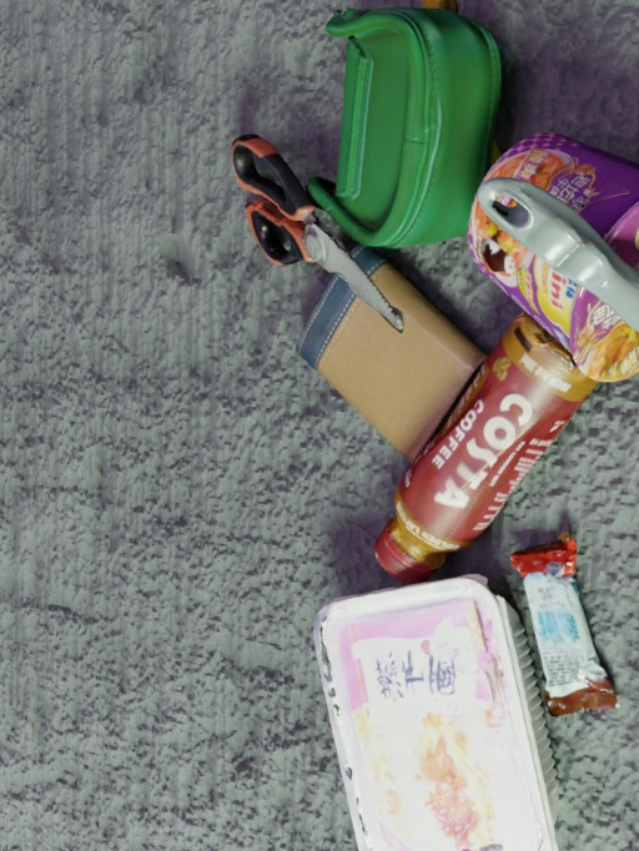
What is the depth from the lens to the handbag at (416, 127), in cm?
65.5
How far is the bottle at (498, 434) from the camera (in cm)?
65.7
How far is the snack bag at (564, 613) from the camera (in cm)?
65.5
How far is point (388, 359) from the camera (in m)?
0.684
